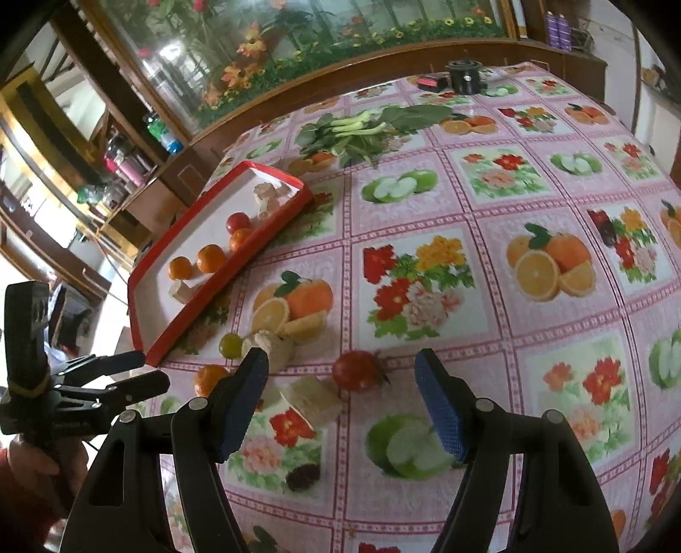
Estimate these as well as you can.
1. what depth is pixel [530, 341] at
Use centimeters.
14.4 cm
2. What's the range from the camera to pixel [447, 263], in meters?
0.200 m
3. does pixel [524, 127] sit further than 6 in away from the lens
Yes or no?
Yes
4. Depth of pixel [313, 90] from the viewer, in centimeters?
95.8 cm
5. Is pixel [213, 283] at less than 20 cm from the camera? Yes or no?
No
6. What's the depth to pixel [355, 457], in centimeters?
15.1 cm
